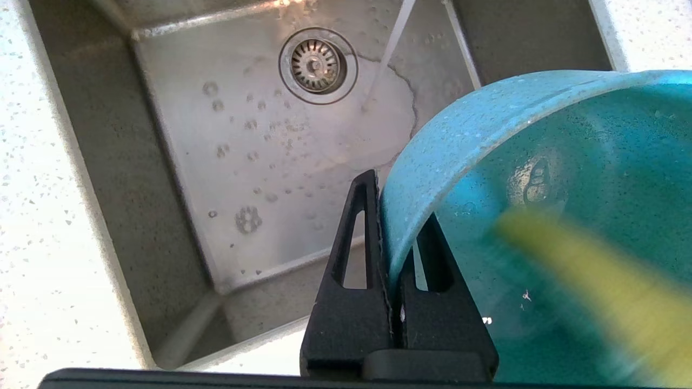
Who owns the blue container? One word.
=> Unknown
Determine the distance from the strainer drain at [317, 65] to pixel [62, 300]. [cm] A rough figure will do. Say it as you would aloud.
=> Forty-three centimetres
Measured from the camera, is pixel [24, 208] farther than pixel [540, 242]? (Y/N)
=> Y
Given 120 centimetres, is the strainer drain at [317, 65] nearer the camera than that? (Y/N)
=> Y
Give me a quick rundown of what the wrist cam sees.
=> A black gripper is holding the rim of a blue-green container next to a stainless steel sink set in a speckled white counter. A blurry yellow-green object is in front of or inside the container. The sink has a round drain and some water drops on its bottom.
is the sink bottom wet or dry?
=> It's wet, with water drops on it.
